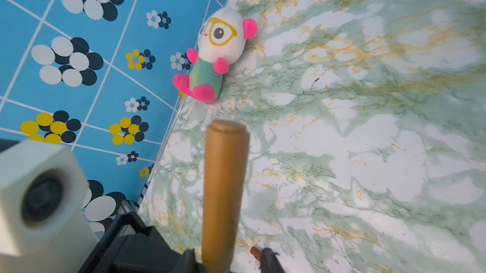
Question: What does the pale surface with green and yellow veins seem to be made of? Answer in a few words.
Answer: Marble, or a marble-look material

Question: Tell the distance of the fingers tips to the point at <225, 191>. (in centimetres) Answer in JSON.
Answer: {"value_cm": 4.4}

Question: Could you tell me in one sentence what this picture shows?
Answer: A robot's gripper holds an orange-brown cylindrical object above a marble-patterned surface, with a colorful stuffed toy lying near blue tiles decorated with flower-like dots.

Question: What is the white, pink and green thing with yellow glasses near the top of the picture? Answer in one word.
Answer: Toy

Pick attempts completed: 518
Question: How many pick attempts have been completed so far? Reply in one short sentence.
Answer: 518 pick attempts have been completed.

